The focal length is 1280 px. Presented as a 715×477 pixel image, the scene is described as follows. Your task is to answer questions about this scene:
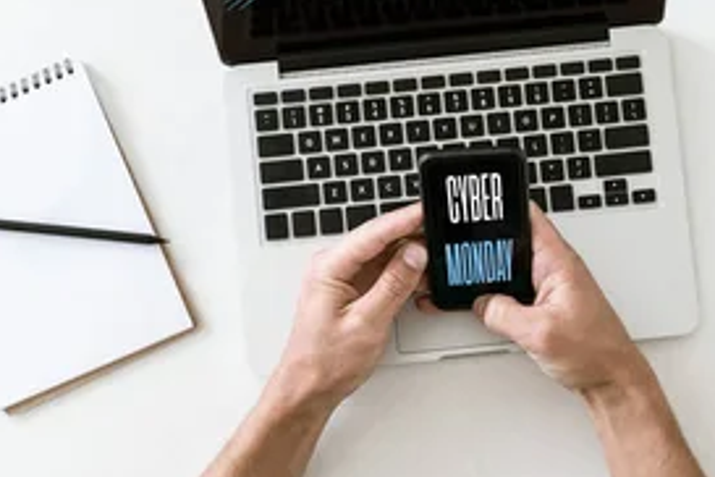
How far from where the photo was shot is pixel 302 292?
1064 millimetres

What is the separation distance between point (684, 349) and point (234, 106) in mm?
438

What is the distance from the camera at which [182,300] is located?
1.12m

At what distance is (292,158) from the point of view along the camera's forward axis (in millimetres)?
1106

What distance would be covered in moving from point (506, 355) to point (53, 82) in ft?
1.52

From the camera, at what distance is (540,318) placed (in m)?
1.00

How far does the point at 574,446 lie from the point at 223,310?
1.05 feet

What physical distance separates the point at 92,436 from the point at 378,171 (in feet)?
1.08

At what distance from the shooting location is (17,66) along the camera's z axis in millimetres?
1179

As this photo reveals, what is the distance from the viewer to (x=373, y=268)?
1066mm

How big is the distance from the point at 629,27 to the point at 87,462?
0.59 m

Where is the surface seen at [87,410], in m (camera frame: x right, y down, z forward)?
(-0.23, 0.15, 1.13)

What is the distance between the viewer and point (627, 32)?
1.07 meters

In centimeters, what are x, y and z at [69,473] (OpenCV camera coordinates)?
(-24, 20, 113)

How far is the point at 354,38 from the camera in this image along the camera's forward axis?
1.09 meters

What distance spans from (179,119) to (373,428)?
318 mm

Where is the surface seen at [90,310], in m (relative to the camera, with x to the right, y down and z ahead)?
(-0.23, 0.06, 1.14)

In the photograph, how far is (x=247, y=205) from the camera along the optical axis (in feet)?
3.64
